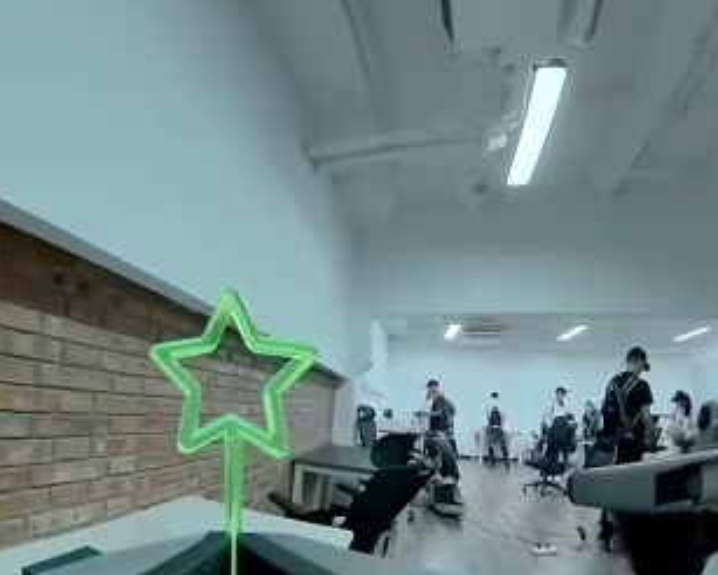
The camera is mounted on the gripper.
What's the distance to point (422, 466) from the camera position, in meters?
That's 1.452 meters.
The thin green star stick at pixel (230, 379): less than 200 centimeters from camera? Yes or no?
Yes
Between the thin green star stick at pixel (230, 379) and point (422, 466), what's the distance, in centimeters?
Around 91.4 centimeters.
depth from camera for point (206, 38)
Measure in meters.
Roughly 1.160 meters from the viewpoint.
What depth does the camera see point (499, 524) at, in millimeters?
3334 millimeters, roughly.
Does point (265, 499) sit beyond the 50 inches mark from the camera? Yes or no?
Yes
